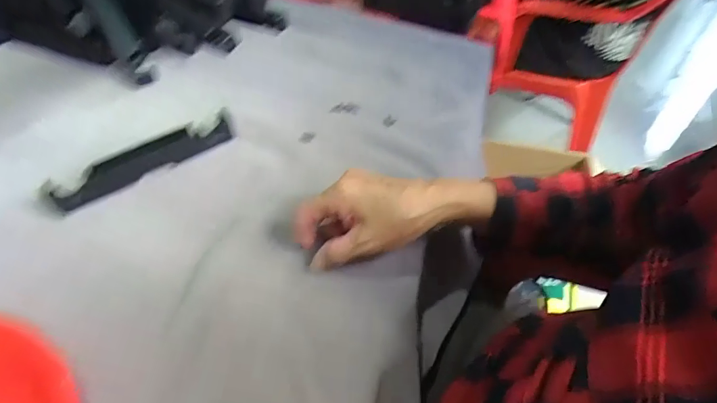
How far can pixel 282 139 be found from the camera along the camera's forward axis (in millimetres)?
500

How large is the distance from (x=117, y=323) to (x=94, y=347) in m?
0.023

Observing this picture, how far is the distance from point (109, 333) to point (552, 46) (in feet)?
3.069

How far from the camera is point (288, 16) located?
65.6cm

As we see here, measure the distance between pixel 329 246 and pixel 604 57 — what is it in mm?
857

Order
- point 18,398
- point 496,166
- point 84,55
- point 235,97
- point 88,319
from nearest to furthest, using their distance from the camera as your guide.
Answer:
point 18,398 < point 88,319 < point 235,97 < point 84,55 < point 496,166

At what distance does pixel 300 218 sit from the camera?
372 millimetres

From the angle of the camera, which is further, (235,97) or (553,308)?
(553,308)

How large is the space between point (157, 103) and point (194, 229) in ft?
0.734

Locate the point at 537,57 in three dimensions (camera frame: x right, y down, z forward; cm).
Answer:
(39.5, -31.8, 91.9)

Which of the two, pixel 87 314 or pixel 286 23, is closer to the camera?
pixel 87 314

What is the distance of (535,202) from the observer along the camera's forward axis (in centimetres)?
35.8

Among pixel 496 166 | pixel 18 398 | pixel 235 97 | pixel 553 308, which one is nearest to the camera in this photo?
pixel 18 398

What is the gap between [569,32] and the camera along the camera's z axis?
33.58 inches

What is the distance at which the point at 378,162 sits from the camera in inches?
19.10

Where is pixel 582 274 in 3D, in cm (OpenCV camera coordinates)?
(22.4, 7.3, 41.5)

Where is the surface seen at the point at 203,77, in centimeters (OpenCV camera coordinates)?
(-20.6, -16.5, 55.5)

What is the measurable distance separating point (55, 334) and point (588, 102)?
1098mm

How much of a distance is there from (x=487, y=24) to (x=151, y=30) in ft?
1.749

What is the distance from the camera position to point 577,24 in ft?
2.737

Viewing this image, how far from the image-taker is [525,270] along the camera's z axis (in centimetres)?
42.4

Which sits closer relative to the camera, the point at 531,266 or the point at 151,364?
the point at 151,364

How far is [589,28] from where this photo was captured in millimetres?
840
